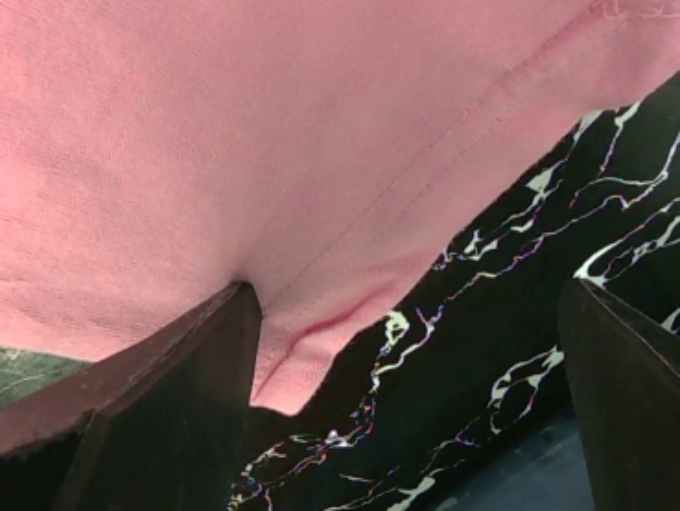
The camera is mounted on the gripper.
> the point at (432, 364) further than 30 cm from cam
No.
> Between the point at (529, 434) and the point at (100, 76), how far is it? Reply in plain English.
Going straight from the point at (100, 76) to the point at (529, 434) covers 18.6 cm.
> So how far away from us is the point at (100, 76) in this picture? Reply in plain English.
The distance between the lens and the point at (100, 76) is 11.0 cm.
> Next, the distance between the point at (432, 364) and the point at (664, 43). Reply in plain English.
The real-world distance between the point at (432, 364) and the point at (664, 43) is approximately 10.7 cm.
